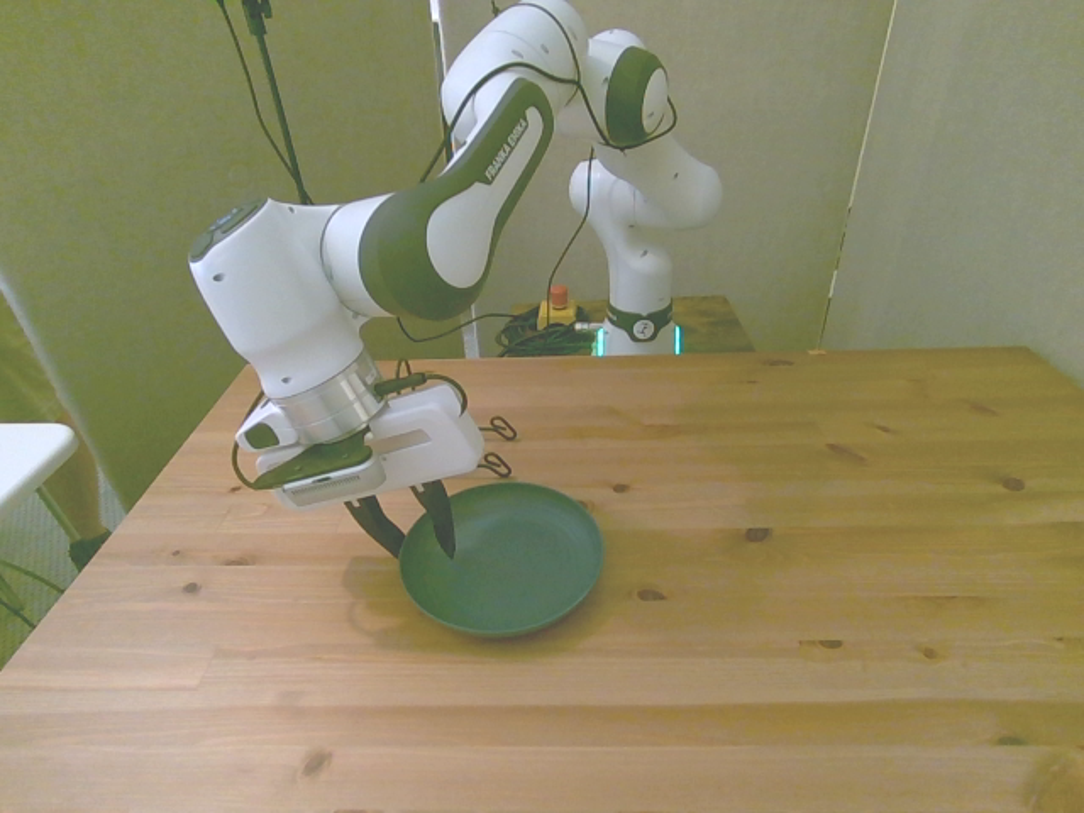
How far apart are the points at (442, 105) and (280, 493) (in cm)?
39.4
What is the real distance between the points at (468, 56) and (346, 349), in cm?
30.7
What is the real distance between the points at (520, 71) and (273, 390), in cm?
35.4
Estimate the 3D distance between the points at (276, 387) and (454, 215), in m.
0.19
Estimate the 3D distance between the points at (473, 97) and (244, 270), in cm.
25.8
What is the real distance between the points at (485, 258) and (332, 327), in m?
0.13
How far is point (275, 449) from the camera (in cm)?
56.0
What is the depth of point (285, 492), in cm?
59.8
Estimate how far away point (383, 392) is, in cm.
54.3
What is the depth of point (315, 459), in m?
0.58
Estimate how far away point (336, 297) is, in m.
0.52
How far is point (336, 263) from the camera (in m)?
0.51
